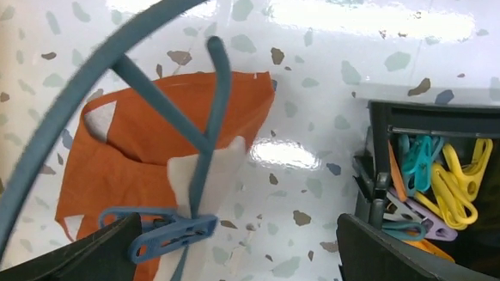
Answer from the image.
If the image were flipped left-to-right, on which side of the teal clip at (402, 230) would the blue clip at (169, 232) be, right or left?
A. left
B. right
B

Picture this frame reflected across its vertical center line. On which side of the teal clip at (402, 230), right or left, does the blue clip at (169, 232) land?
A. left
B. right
B

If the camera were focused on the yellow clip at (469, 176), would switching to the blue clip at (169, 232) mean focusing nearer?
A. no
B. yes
B

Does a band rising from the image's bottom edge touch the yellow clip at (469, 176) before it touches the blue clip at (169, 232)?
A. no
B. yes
A

